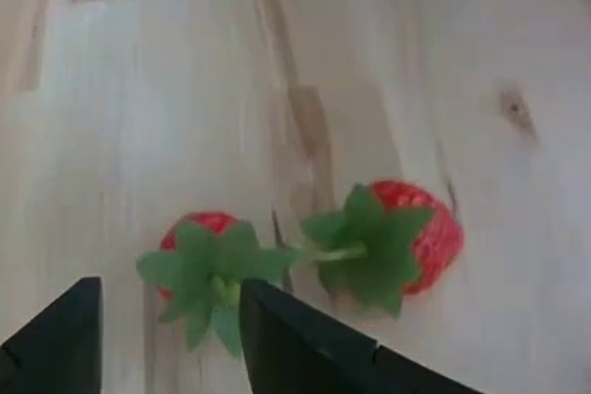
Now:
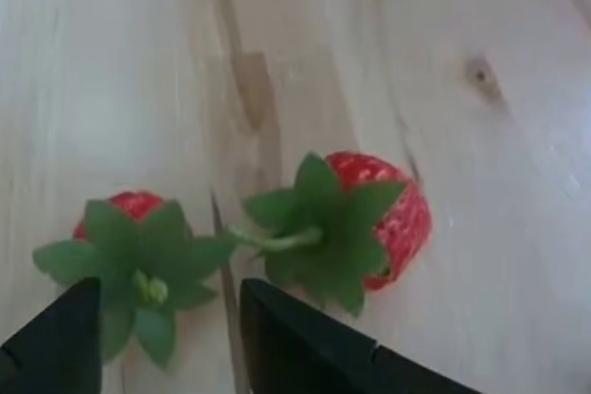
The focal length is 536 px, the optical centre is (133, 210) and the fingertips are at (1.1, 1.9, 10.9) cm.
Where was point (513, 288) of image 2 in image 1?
[536, 296]
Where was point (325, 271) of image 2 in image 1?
[370, 279]
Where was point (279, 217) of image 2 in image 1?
[331, 235]
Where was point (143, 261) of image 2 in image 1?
[221, 269]
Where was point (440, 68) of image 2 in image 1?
[477, 99]
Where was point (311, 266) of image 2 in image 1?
[357, 275]
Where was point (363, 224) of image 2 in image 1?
[401, 241]
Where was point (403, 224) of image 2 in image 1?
[435, 241]
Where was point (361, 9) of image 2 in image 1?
[406, 45]
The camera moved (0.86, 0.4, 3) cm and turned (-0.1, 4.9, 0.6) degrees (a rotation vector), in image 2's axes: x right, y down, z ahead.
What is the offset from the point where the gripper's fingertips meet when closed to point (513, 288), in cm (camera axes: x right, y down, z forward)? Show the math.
In image 1: (536, 296)
Lens distortion: small
Without the rotation = (536, 296) rotated by (0.1, -4.9, -0.6) degrees = (469, 286)
Shift in x = 469 - 513 = -44 px
Pixels from centre = 469 - 133 = 336 px
Depth = (focal length * move right - pixels from centre * move ahead) / shift = (536 * 0.86 - 336 * 3) / (-44) = (460.96 - 1008) / (-44) = -547.04 / (-44) = 12.4 cm
Right of the camera = (x - centre x) * depth / focal length = (513 - 133) * 12.4 / 536 = 8.8 cm
Down from the camera = (y - centre y) * depth / focal length = (288 - 210) * 12.4 / 536 = 1.8 cm
Offset = (right, down, depth) - fingertips = (8.8, 1.8, 12.4) - (1.1, 1.9, 10.9) = (7.7, -0.1, 1.5) cm
Between the fingers? no
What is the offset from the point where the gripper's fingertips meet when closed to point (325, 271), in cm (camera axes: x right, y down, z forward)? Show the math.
In image 1: (370, 279)
Lens distortion: small
Without the rotation = (370, 279) rotated by (0.1, -4.9, -0.6) degrees = (318, 274)
Shift in x = 318 - 325 = -7 px, too small to triangulate
Estimated depth: about 11.5 cm
Right of the camera = (x - centre x) * depth / focal length = (325 - 133) * 11.5 / 536 = 4.1 cm
Down from the camera = (y - centre y) * depth / focal length = (271 - 210) * 11.5 / 536 = 1.3 cm
Offset = (right, down, depth) - fingertips = (4.1, 1.3, 11.5) - (1.1, 1.9, 10.9) = (3.0, -0.6, 0.6) cm
Between the fingers? maybe
